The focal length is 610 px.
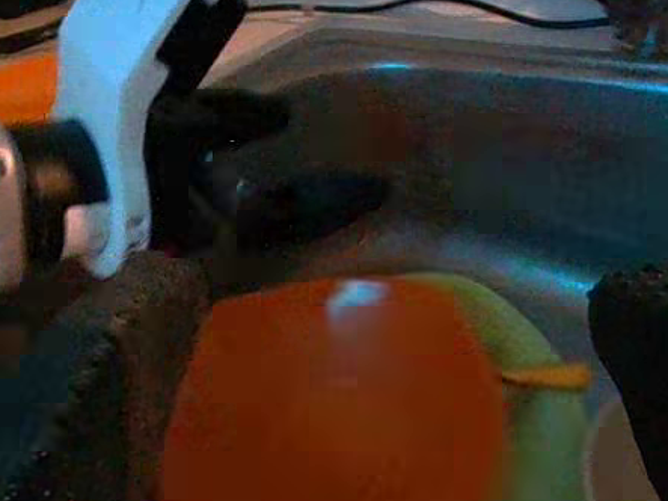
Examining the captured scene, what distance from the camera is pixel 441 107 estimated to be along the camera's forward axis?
44.4 centimetres

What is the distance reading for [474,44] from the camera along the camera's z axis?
442 mm

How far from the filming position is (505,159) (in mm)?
437

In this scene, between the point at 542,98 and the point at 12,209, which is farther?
the point at 542,98

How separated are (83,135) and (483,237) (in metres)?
0.346

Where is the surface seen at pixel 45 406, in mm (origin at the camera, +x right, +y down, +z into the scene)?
(-29, 16, 62)

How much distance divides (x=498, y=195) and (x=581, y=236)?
6.7cm

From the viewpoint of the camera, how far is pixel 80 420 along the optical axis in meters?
0.064

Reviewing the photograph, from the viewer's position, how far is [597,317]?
0.097 metres

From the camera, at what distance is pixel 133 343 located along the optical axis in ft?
0.249

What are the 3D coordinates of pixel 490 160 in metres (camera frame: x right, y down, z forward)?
(0.117, -0.067, 0.444)

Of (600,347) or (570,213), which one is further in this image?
(570,213)

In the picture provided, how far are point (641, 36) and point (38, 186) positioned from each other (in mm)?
366

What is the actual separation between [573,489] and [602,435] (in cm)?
3.3

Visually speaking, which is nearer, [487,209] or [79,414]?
[79,414]

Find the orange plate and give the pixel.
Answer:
(326, 423)

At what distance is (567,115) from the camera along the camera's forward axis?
39.4 cm

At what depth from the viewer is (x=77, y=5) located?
186 millimetres
